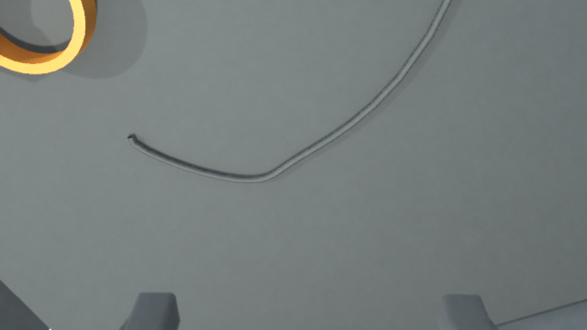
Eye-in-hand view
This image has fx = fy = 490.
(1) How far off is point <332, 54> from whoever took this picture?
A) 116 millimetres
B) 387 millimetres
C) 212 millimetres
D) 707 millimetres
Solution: B) 387 millimetres
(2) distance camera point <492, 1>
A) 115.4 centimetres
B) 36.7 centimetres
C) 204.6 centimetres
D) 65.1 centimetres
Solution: B) 36.7 centimetres
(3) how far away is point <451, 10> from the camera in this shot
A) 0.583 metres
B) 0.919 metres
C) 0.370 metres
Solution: C) 0.370 metres
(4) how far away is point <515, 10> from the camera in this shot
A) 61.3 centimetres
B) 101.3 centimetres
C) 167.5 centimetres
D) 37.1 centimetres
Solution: D) 37.1 centimetres
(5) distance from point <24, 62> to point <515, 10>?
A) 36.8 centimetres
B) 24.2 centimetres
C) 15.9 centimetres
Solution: A) 36.8 centimetres
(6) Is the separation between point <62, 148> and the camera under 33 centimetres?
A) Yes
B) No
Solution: B) No
